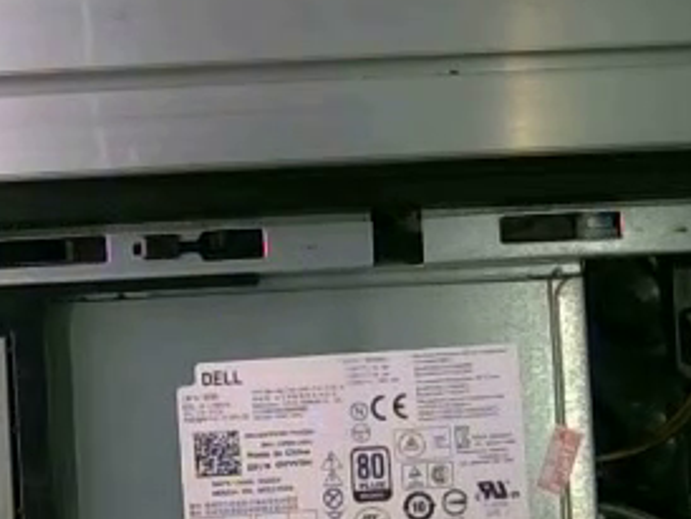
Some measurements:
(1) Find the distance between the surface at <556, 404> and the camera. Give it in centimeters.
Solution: Estimated at 23.3 cm.
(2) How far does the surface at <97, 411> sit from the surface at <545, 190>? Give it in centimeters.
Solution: I get 10.9 cm.
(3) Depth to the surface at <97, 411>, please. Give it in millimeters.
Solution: The depth is 213 mm.
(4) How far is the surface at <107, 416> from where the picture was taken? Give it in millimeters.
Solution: The camera is 214 mm from the surface at <107, 416>.
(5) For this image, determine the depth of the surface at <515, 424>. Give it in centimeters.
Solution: About 23.1 cm.
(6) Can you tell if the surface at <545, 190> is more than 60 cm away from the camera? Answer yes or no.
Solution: No
